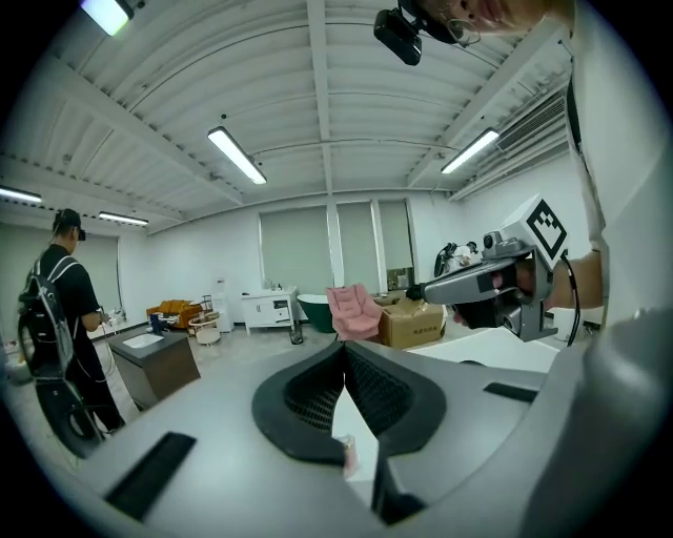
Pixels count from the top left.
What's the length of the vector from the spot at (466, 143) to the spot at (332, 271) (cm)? 327.0 centimetres
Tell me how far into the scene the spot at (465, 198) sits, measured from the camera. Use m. 3.161 metres
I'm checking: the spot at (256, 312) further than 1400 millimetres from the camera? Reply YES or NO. YES
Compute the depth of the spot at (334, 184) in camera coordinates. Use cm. 294.5 centimetres
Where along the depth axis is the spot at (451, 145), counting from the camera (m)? 1.556 metres
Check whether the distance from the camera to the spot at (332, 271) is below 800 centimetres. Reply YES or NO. YES
